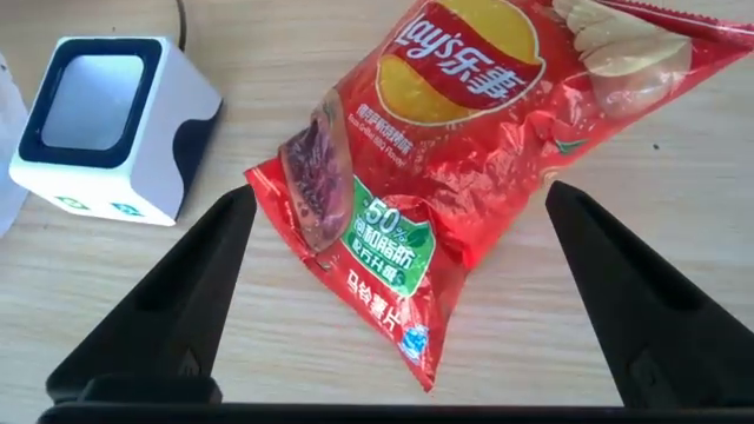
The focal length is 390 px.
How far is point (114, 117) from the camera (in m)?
0.245
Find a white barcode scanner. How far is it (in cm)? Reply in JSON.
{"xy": [101, 118], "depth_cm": 24.7}
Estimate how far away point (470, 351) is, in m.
0.215
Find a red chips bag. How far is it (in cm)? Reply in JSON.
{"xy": [448, 177], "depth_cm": 17.1}
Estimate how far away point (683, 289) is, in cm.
7.9
